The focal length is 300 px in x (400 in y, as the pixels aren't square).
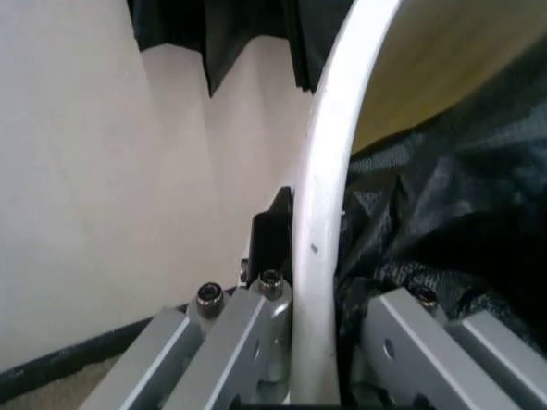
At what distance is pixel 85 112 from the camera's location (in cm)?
29.0

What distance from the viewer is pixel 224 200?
0.43m

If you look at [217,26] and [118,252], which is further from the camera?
[118,252]

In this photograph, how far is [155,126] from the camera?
32.7 centimetres

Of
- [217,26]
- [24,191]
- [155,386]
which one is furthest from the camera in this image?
[24,191]

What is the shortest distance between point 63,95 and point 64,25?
51 millimetres

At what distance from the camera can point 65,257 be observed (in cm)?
37.4

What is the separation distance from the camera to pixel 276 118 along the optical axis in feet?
1.27

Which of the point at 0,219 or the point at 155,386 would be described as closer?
the point at 155,386

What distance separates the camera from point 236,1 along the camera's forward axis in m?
0.25

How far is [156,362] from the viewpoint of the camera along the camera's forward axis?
0.07 metres

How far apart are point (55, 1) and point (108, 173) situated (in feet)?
0.46

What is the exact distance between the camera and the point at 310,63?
0.878 ft

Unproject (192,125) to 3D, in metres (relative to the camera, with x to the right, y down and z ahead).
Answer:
(-0.093, -0.069, 0.345)

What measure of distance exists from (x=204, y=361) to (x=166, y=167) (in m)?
0.32

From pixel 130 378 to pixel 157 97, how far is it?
286 millimetres

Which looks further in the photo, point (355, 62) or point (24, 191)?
point (24, 191)

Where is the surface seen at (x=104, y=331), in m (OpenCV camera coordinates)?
(-0.276, 0.155, 0.480)

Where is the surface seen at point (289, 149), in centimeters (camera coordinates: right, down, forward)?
(2.2, -5.9, 42.2)

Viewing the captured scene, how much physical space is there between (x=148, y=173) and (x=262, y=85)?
0.16 meters

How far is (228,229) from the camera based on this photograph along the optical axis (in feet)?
1.52

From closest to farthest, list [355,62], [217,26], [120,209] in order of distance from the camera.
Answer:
[355,62] → [217,26] → [120,209]

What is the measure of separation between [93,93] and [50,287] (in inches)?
9.08
